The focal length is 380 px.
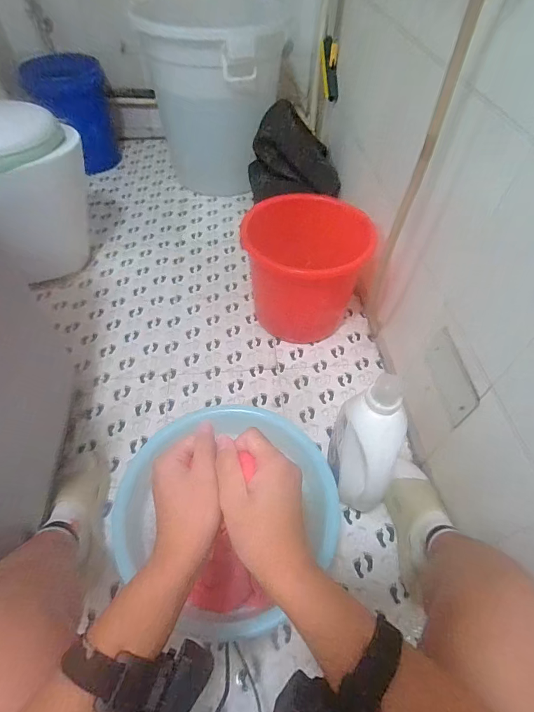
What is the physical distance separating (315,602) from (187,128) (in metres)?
1.644

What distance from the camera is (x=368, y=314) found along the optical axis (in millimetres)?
1150

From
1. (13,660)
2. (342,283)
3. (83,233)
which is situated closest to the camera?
(13,660)

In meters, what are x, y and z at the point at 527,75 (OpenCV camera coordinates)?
(0.357, -0.384, 0.523)

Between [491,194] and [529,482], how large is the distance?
0.441m

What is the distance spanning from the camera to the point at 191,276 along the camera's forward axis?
1.284 metres

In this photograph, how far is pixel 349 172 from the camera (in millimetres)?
1331

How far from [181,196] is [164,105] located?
1.036 feet

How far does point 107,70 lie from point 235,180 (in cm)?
72.0

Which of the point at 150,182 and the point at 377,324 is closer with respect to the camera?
the point at 377,324

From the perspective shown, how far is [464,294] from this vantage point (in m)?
0.685

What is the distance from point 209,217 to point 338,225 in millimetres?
728

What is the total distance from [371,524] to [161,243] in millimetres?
1135

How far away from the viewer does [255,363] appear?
3.489ft

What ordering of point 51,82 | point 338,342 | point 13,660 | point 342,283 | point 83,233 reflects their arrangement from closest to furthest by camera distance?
1. point 13,660
2. point 342,283
3. point 338,342
4. point 83,233
5. point 51,82

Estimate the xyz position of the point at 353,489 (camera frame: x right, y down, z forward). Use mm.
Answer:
(163, 252, 723)

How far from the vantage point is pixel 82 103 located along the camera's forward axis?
4.798ft

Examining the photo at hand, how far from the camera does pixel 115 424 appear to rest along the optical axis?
94.3 centimetres

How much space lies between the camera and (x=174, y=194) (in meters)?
1.589

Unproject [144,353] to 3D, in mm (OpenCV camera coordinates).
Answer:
(-347, -6, 1085)

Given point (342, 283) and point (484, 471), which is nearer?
point (484, 471)

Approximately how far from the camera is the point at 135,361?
42.13 inches
